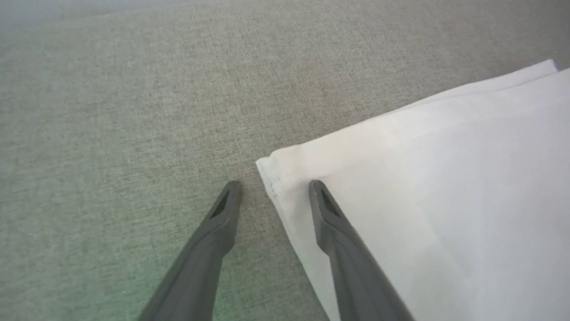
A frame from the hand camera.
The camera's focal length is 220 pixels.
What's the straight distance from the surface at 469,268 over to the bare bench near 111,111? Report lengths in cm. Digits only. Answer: 20.4
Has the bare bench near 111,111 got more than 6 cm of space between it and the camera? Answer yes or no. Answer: Yes.
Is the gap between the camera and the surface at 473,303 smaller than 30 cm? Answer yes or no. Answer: Yes.
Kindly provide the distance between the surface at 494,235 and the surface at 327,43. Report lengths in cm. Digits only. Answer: 15.0
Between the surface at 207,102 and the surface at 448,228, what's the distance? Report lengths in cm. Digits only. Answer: 14.8
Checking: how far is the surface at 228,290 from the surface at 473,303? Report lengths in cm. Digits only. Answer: 12.1
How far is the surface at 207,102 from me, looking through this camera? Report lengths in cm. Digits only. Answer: 12.1
